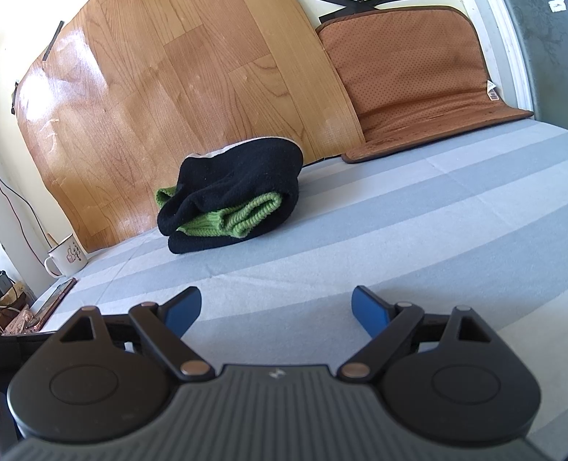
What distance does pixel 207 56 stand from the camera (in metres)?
0.42

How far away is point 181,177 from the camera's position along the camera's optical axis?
372 millimetres

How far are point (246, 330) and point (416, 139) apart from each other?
0.36 m

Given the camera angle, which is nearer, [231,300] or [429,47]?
[231,300]

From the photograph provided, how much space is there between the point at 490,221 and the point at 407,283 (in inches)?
3.91

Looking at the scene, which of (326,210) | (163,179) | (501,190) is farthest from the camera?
(163,179)

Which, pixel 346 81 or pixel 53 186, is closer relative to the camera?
pixel 346 81

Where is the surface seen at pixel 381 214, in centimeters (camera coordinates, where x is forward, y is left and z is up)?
(25.9, -9.9, 1.6)

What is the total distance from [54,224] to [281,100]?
2.527 ft

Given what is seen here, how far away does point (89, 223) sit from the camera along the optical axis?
2.013ft

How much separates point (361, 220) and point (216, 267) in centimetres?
17.3

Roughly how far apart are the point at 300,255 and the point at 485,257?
17.0 cm

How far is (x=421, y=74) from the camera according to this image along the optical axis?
40.5 cm

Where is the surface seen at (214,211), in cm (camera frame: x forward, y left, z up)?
(29.3, 7.8, 2.1)

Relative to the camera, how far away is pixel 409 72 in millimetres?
405

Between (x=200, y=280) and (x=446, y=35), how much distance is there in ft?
2.08

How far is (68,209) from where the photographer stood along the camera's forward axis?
0.59 m

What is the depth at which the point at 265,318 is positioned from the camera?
0.675ft

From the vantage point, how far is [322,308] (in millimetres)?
190

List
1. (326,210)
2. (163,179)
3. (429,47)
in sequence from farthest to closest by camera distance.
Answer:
(163,179)
(429,47)
(326,210)

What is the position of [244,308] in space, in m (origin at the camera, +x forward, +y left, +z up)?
(0.227, 0.035, -0.069)

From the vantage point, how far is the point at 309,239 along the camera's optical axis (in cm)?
27.6
